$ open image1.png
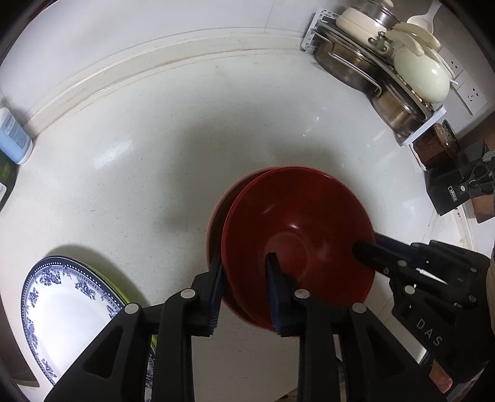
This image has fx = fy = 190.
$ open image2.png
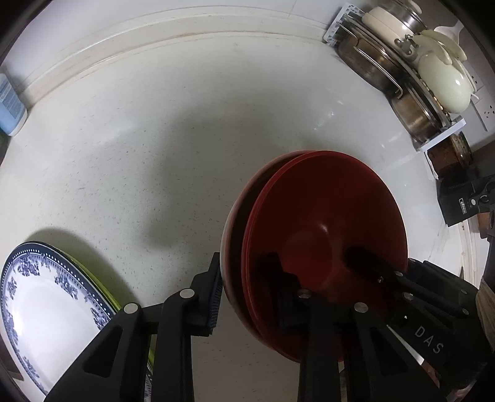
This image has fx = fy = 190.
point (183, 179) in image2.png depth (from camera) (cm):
15.3
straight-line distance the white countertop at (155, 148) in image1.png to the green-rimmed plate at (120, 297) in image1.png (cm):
16.9
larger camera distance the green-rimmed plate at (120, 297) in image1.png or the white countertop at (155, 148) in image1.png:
white countertop
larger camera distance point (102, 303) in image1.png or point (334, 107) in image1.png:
point (334, 107) in image1.png
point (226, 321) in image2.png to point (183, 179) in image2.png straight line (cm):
12.1
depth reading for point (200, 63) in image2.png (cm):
19.8
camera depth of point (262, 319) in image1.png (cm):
9.8
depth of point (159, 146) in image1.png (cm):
20.4
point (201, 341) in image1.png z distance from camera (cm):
14.7
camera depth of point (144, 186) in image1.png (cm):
18.5
